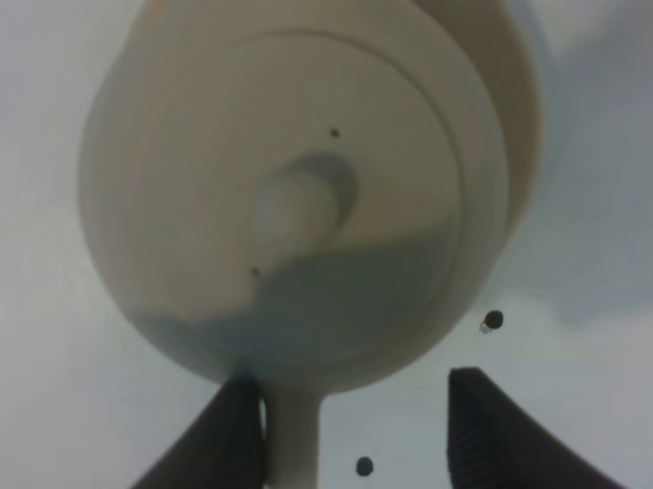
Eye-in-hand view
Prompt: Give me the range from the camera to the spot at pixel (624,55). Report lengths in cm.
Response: 16.1 cm

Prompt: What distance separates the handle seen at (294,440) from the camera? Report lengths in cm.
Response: 11.7 cm

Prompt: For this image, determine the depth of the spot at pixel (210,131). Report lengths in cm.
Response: 11.0 cm

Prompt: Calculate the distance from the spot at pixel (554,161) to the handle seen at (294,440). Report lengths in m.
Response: 0.104 m

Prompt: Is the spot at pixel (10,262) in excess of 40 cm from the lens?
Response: No

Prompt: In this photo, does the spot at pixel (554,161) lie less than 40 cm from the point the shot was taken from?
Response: Yes

